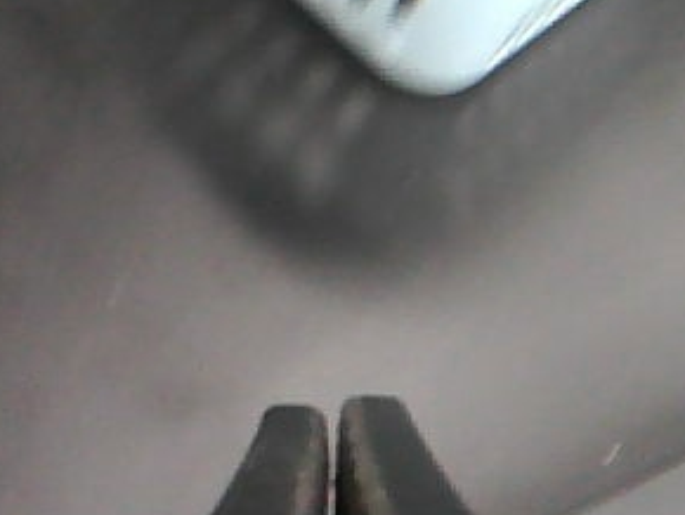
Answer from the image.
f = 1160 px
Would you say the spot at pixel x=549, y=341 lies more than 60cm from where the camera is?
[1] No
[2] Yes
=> [1]
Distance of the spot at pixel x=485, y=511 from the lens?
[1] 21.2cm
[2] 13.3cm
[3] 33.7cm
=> [3]
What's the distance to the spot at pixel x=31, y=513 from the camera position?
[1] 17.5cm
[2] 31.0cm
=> [2]
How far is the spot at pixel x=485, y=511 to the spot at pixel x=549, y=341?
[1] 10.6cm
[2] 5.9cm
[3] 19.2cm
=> [2]
